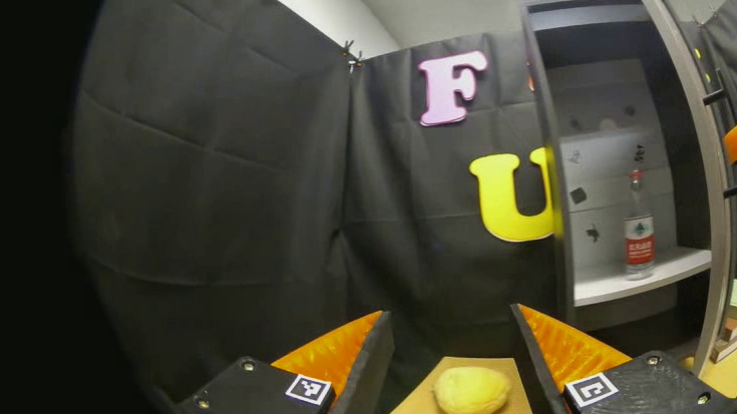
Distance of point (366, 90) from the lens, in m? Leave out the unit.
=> 1.348
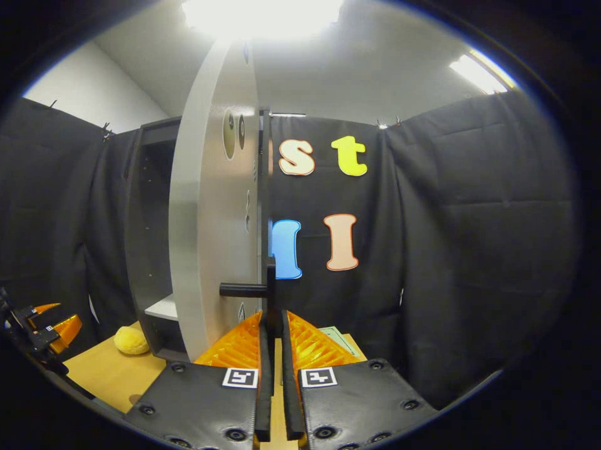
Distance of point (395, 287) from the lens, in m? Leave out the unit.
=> 0.861
